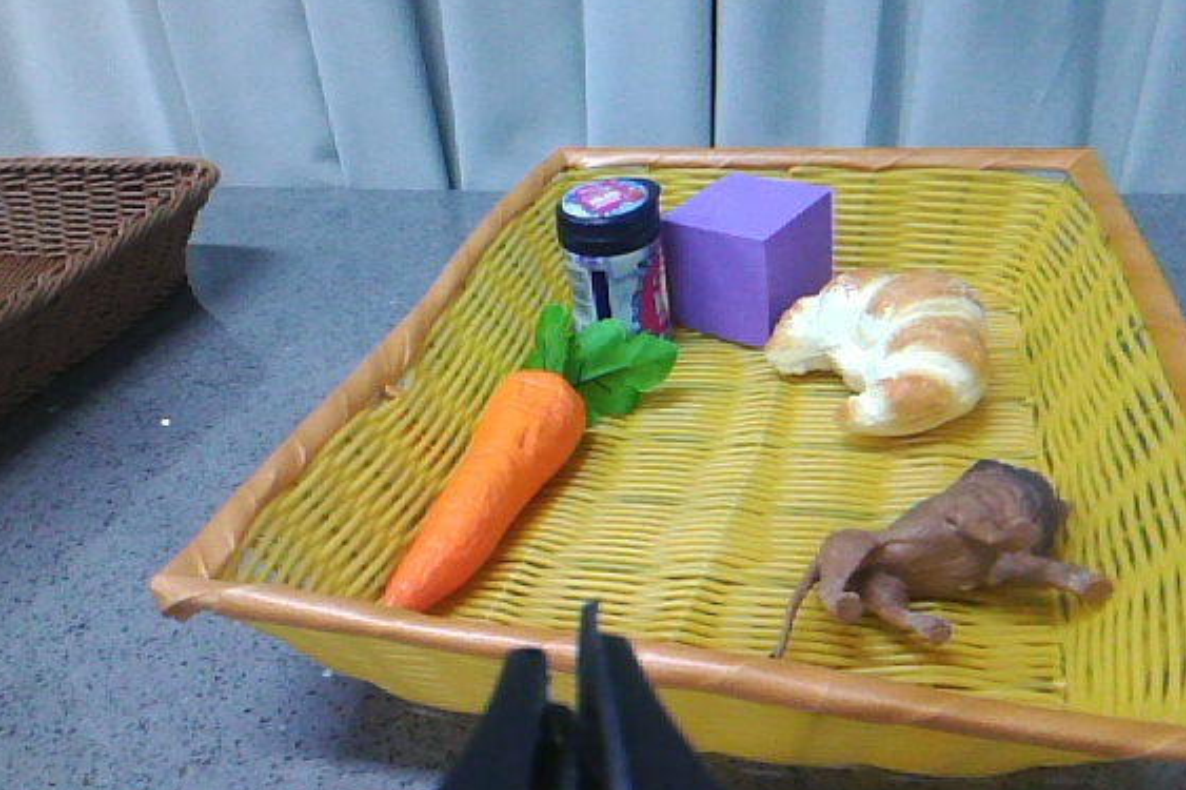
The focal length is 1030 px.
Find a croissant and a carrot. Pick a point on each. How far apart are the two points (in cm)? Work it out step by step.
Croissant: at (902, 336), depth ≈ 43.1 cm
Carrot: at (584, 378), depth ≈ 46.2 cm
Difference in the image plane ≈ 13.2 cm
Depth difference = 46.2 - 43.1 = 3.1 cm
Straight-line distance = √(difference in the image plane² + depth difference²) = √(13.2² + 3.1²) = 13.6 cm
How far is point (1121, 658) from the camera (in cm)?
29.7
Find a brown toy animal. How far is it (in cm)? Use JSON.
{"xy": [986, 531], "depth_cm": 33.0}
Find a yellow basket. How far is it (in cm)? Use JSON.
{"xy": [687, 517], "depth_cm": 40.4}
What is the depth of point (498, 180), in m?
0.771
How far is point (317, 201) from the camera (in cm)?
77.6
